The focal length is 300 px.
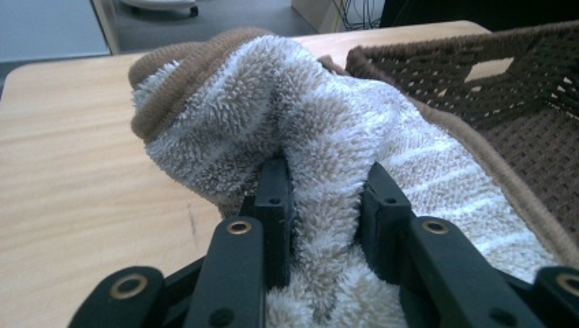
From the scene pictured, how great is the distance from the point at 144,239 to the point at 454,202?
21.6cm

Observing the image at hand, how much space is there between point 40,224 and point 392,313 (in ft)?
0.867

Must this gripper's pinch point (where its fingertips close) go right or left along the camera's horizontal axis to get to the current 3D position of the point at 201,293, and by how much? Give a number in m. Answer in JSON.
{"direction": "left", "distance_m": 0.026}

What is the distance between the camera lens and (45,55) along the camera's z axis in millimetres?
1268

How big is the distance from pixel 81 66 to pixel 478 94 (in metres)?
0.469

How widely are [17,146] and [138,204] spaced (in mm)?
136

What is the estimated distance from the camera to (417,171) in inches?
4.00

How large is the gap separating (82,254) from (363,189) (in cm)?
22.3

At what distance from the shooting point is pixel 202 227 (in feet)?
0.786

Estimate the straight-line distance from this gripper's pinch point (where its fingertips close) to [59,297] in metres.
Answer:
0.198

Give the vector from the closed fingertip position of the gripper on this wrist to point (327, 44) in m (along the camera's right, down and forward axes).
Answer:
(0.051, -0.203, 0.370)

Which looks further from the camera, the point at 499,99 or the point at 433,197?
the point at 499,99

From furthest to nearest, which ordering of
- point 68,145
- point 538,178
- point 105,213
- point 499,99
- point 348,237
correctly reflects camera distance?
point 499,99, point 538,178, point 68,145, point 105,213, point 348,237

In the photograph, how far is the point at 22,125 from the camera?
28.9cm

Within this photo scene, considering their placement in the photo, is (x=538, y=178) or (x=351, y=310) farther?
(x=538, y=178)

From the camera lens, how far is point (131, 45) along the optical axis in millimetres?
1482

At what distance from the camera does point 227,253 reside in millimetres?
63

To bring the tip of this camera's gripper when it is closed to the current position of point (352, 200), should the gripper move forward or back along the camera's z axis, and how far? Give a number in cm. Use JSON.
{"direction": "back", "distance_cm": 2.8}

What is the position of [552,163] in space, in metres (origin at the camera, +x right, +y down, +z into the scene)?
(0.293, -0.001, 0.328)

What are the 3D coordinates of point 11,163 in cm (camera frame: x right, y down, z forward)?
(-24.4, -0.1, 25.8)

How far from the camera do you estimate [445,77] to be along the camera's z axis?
0.918 ft

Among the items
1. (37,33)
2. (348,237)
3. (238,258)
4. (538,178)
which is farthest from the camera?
(37,33)

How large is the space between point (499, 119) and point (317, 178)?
1.233ft

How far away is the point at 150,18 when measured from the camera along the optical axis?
1701 millimetres

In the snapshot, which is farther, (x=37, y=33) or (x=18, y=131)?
(x=37, y=33)

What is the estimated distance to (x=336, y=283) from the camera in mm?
81

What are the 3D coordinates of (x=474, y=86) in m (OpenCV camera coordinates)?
(0.194, -0.081, 0.309)
